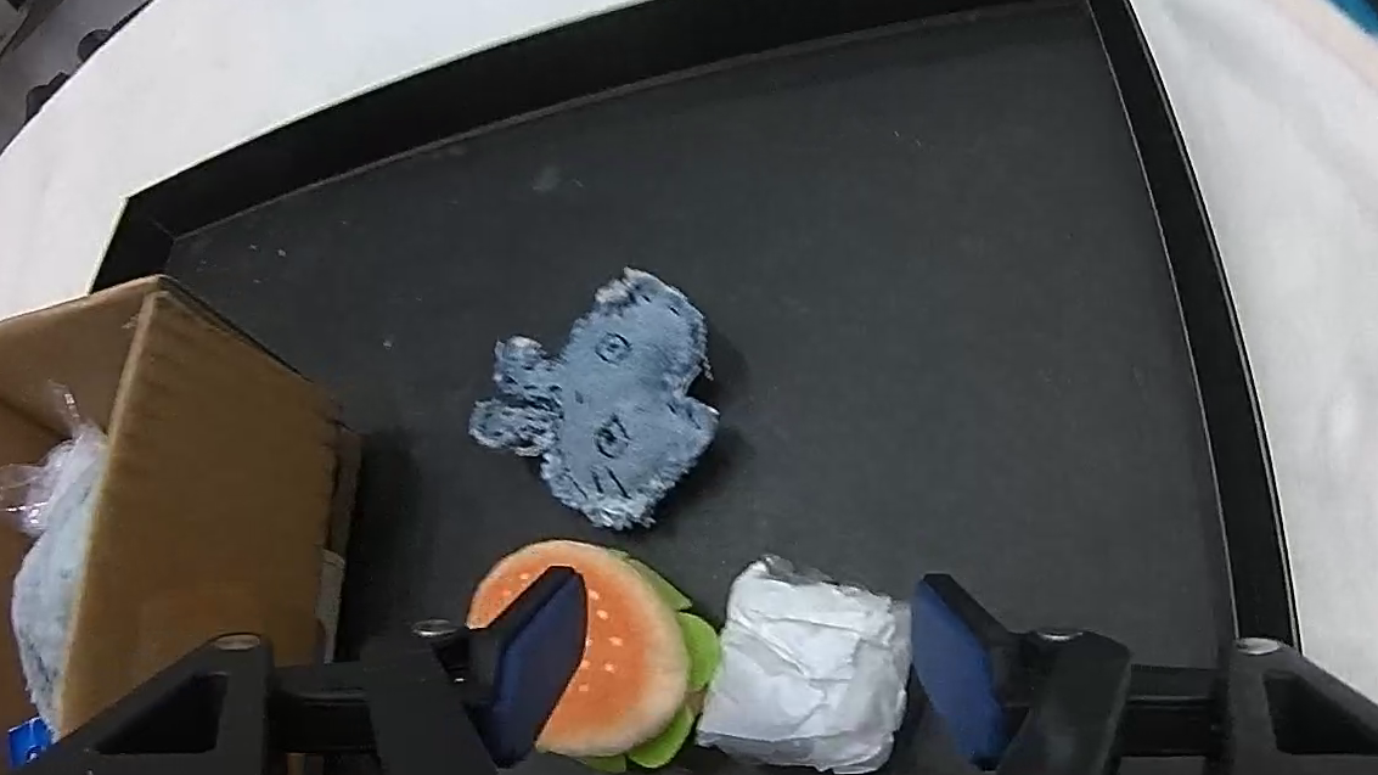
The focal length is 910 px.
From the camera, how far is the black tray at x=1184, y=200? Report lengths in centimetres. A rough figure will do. Approx. 19 centimetres.
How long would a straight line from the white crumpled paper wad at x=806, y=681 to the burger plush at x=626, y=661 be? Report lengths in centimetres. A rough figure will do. Approx. 4 centimetres.
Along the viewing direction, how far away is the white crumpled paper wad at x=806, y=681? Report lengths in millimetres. Approx. 173 millimetres.
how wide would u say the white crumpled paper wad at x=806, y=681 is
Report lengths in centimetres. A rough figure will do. Approx. 4 centimetres.
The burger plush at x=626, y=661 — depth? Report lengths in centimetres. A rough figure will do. Approx. 18 centimetres.
